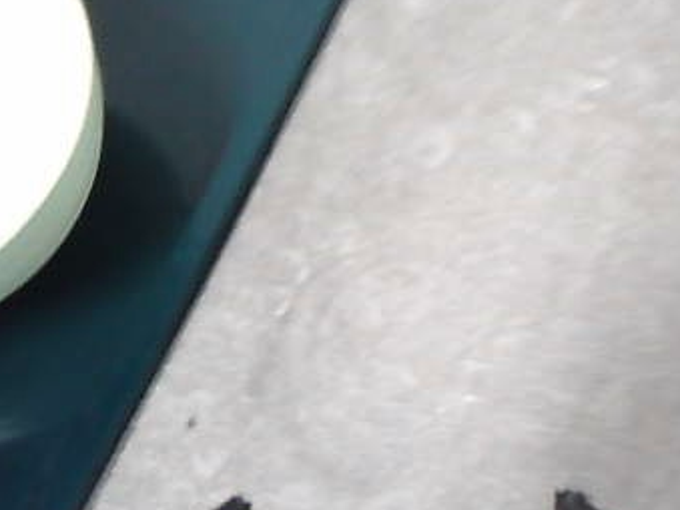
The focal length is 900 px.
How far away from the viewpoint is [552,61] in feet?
1.011

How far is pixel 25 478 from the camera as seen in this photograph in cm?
26.7

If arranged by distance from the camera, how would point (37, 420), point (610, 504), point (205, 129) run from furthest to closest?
point (205, 129) → point (37, 420) → point (610, 504)

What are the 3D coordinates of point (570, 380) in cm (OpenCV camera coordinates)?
(6.9, 3.8, 26.6)

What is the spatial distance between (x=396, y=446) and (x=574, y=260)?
0.265 ft

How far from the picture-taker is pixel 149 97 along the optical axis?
0.314m

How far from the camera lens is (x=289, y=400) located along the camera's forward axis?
0.893ft

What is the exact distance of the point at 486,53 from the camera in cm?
31.2

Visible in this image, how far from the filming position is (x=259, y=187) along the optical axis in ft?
0.985

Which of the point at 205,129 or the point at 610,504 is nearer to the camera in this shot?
the point at 610,504

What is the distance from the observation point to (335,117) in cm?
30.7

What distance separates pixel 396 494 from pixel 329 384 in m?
0.039

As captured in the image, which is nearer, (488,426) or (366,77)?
(488,426)

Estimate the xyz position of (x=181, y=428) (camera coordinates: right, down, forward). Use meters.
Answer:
(-0.047, 0.052, 0.272)

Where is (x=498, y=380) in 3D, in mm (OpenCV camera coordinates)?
(48, 38, 269)

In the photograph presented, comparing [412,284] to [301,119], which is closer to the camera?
[412,284]

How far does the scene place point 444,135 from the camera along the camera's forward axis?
30.1 cm

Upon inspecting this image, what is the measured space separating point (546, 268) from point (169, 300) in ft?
0.384

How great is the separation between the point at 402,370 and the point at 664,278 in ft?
0.284

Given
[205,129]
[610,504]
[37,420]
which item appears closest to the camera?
[610,504]

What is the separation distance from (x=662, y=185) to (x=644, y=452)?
87 millimetres

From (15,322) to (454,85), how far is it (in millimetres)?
160

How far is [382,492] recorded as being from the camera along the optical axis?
26.0 cm
